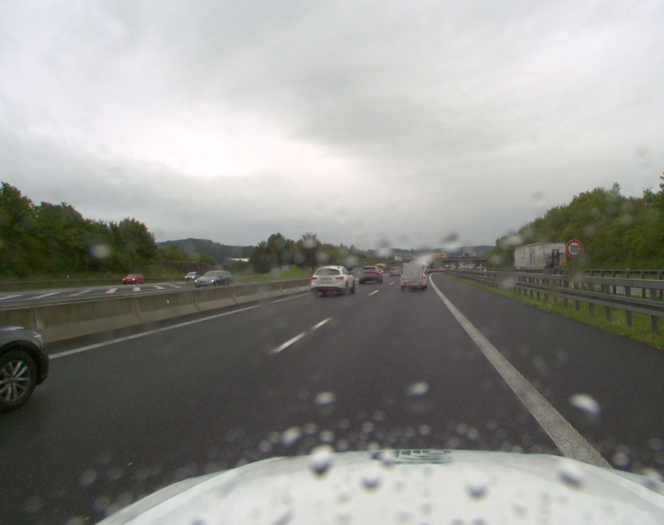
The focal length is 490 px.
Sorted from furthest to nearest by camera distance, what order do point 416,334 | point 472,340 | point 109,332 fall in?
point 109,332 > point 416,334 > point 472,340

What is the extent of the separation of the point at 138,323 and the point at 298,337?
530 centimetres

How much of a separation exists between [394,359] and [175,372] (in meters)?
3.37

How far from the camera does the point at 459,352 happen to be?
27.7ft

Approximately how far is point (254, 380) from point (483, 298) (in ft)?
57.6

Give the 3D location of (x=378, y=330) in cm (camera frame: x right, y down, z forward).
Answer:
(123, 164, 1197)

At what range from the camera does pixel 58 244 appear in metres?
72.9

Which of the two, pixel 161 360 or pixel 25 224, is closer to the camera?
pixel 161 360

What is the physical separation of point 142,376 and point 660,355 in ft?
26.5

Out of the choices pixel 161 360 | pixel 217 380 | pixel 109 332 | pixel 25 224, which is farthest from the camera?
pixel 25 224

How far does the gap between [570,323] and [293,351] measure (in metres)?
7.33

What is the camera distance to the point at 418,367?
732 centimetres

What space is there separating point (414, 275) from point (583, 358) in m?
22.7

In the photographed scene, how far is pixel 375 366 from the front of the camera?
759 cm

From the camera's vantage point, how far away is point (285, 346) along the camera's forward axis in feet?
32.1

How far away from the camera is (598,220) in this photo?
65369 mm

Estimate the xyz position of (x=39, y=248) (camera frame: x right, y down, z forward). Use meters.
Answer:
(-34.54, -1.72, 65.55)

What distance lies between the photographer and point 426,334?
1084cm

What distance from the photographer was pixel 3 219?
6060cm

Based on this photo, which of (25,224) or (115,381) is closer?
(115,381)

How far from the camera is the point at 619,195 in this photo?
6447 cm

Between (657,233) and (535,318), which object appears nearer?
(535,318)

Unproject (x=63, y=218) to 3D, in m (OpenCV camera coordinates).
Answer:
(-36.63, -6.05, 75.48)
